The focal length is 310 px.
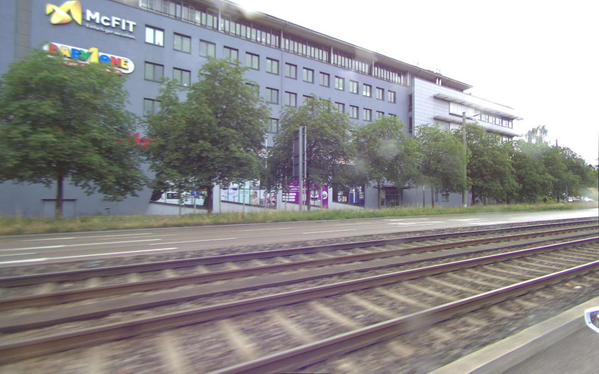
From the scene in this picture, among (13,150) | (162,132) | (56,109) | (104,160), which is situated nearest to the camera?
(13,150)

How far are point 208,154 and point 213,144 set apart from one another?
2.25 ft

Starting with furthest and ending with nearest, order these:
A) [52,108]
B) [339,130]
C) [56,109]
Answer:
[339,130] → [56,109] → [52,108]

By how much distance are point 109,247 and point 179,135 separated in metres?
12.0

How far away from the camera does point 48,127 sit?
49.1 feet

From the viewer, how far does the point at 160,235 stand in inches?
497

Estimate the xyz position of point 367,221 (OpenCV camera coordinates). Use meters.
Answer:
(3.80, 1.78, 17.70)

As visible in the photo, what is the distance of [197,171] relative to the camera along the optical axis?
1958cm

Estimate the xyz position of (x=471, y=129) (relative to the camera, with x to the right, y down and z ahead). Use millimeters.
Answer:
(21805, -7421, 39412)

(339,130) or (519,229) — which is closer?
(519,229)

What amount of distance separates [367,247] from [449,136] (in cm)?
3222

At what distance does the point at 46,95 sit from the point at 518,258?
834 inches

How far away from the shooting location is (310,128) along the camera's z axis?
24412mm

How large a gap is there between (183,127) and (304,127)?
26.8ft

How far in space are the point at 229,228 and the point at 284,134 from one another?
12.2m

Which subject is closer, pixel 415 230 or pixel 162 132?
pixel 415 230

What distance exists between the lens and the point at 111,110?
57.2 ft

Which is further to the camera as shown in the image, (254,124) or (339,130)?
(339,130)

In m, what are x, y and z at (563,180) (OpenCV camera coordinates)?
(39.03, -1.21, 45.86)

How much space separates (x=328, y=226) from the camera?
47.8ft

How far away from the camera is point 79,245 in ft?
32.0

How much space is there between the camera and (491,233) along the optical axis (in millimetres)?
10618

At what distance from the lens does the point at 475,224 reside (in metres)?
13.9
